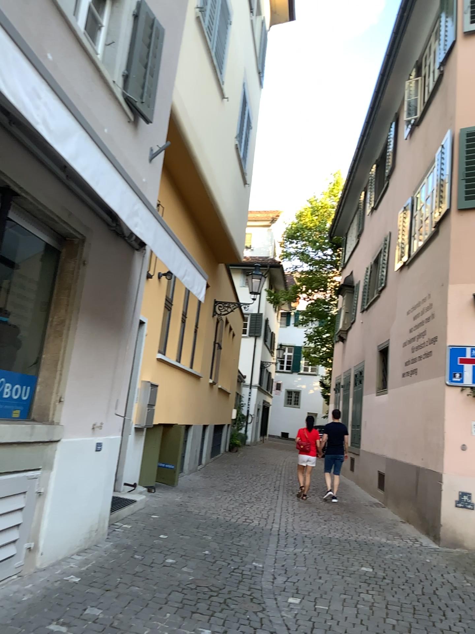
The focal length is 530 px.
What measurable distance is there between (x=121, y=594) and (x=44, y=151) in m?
3.18

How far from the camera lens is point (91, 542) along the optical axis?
485 centimetres

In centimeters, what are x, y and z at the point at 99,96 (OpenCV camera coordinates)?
(-113, -175, 432)

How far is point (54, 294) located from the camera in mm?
4336

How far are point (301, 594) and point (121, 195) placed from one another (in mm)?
3468

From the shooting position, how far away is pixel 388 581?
488cm

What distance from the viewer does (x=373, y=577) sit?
4.97m

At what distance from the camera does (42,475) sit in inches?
155

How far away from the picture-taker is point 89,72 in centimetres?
414

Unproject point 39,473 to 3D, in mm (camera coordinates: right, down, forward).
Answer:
(-1461, 1207, 3904)

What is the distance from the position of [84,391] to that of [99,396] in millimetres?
315

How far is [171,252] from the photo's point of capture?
3908mm

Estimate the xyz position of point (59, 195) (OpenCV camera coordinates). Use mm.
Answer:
(-1369, -884, 4066)

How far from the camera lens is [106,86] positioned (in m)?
4.50

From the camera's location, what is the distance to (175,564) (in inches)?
180
